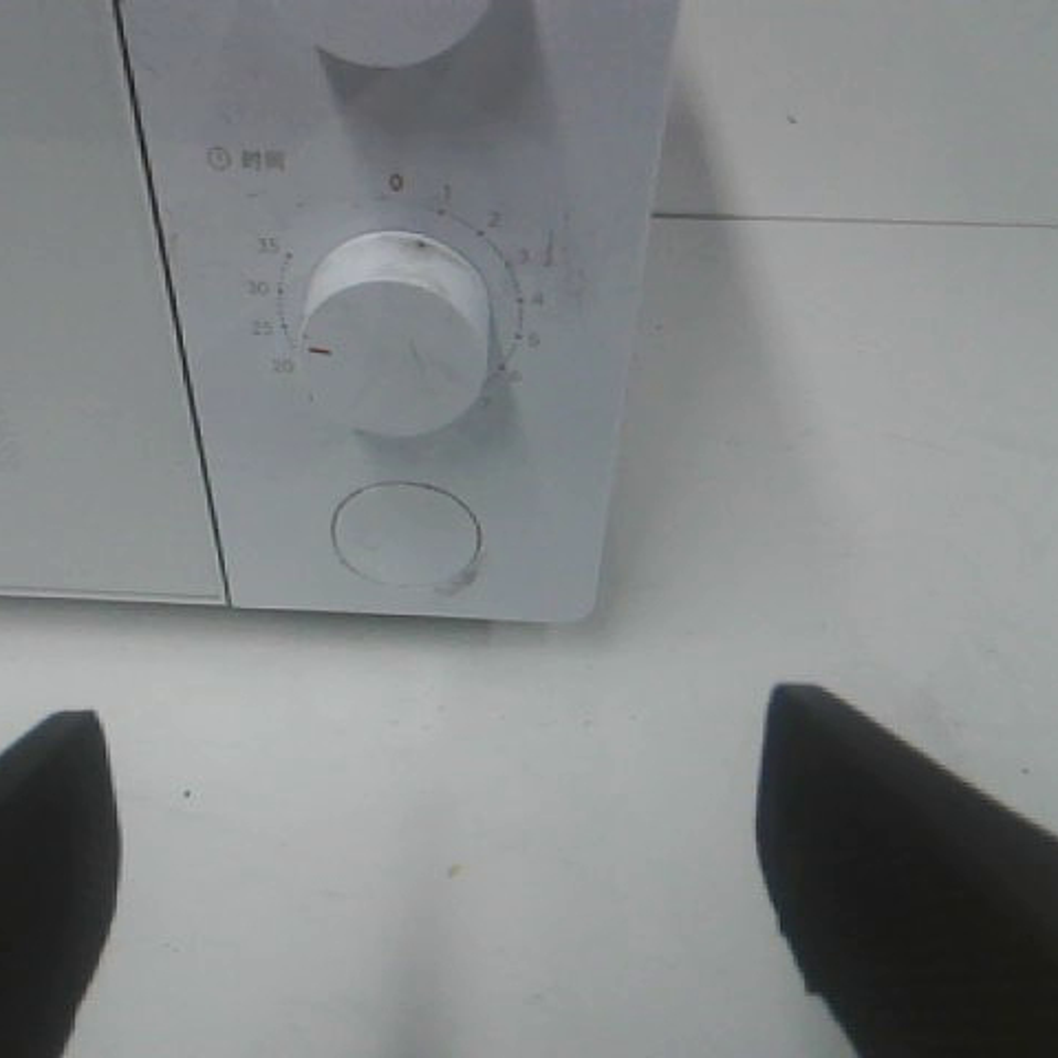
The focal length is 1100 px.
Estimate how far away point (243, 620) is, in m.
0.295
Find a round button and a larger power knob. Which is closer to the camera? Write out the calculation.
Round button: at (400, 534), depth ≈ 26.0 cm
Larger power knob: at (395, 353), depth ≈ 20.7 cm
Comparison: 20.7 < 26.0
Answer: larger power knob
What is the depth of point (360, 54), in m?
0.173
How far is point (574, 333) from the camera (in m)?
0.220
